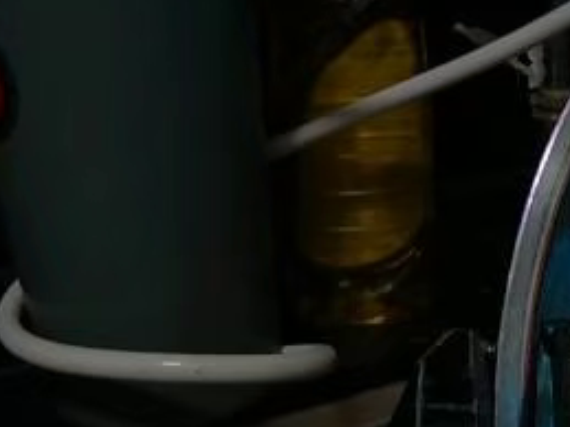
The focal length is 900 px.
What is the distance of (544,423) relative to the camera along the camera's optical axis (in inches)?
3.55

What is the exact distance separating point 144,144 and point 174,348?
0.297 feet

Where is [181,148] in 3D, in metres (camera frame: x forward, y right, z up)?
(0.386, -0.042, 0.027)

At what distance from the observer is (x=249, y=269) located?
0.422 metres

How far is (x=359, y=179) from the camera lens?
0.494 m

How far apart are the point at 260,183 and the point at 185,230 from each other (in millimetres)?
46

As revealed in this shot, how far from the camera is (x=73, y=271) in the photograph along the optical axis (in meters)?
0.396

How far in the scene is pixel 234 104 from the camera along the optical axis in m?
0.400

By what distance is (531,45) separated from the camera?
1.299 ft

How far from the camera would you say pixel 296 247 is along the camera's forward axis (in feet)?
1.666

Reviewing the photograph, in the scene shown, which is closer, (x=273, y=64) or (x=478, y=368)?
(x=478, y=368)

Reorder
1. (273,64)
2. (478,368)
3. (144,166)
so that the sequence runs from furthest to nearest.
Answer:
(273,64), (144,166), (478,368)

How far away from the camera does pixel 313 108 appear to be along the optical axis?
484 mm

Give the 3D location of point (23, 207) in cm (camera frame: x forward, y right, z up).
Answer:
(39.6, -10.6, 0.2)

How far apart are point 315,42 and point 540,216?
39.6 centimetres

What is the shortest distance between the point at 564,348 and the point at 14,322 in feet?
1.178

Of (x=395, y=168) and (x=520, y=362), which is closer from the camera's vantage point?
(x=520, y=362)

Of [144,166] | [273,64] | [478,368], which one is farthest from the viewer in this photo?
[273,64]

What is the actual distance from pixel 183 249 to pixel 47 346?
2.69 inches

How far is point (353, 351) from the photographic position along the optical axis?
0.494 meters

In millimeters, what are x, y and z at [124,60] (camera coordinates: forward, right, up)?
(370, -61, 60)

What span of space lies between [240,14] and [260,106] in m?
0.045
